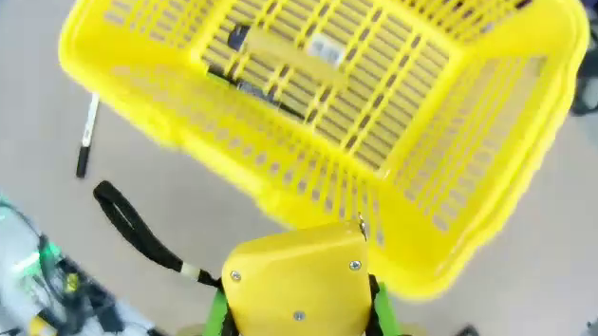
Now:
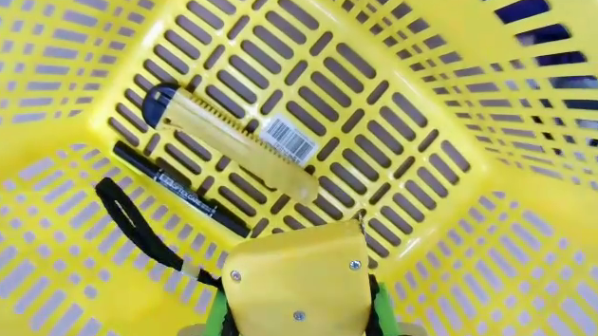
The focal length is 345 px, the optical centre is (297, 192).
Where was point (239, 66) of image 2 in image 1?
[288, 11]
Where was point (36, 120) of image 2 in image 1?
[160, 40]
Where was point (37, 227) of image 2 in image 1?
[170, 85]
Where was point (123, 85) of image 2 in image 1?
[212, 31]
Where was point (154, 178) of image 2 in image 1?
[236, 89]
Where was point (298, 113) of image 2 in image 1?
[329, 32]
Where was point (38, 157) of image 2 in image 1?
[160, 64]
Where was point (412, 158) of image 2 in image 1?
[408, 53]
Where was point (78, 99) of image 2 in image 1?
[184, 35]
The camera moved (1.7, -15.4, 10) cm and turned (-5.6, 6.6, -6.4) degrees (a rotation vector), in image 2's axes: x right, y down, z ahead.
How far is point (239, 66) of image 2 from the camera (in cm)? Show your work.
In image 1: (288, 11)
Lens distortion: too large to triangulate
Depth ≈ 23.4 cm
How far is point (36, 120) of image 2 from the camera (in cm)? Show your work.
In image 1: (160, 40)
Lens distortion: too large to triangulate
Depth ≈ 17.7 cm
